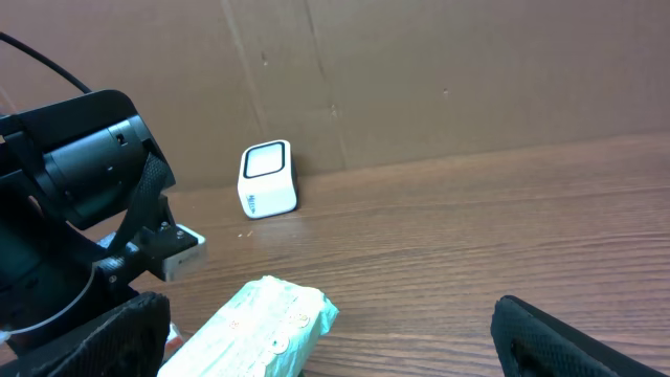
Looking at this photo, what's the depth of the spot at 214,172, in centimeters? ~73.5 cm
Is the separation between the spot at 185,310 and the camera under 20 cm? No
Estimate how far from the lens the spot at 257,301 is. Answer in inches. ~8.5 in
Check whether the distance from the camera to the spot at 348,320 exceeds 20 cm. Yes
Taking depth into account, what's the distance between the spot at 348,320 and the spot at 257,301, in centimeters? ~13.6 cm
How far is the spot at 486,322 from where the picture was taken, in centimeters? ~28.7 cm
